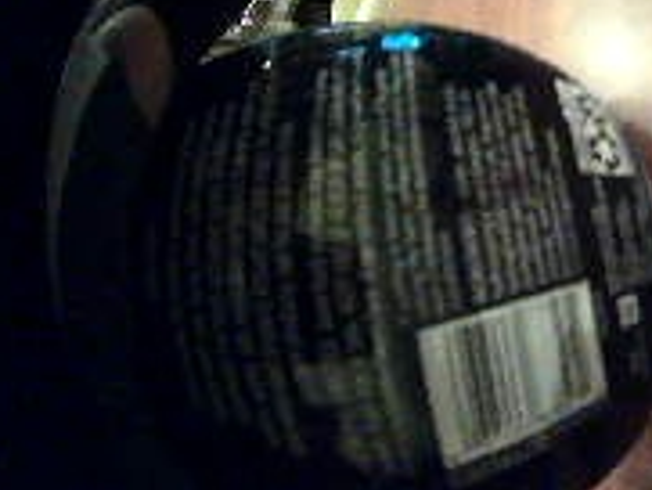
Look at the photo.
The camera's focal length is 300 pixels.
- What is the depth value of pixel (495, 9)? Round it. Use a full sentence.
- Along the camera's viewing axis, pixel (495, 9) is 0.11 m out.
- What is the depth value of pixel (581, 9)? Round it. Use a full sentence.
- Along the camera's viewing axis, pixel (581, 9) is 0.05 m out.
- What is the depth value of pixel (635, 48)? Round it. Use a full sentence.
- Along the camera's viewing axis, pixel (635, 48) is 0.03 m out.
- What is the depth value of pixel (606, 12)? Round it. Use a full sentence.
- Along the camera's viewing axis, pixel (606, 12) is 0.04 m out.
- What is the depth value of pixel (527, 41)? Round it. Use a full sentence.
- Along the camera's viewing axis, pixel (527, 41) is 0.08 m out.
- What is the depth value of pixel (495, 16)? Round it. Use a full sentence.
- Along the camera's viewing axis, pixel (495, 16) is 0.11 m out.
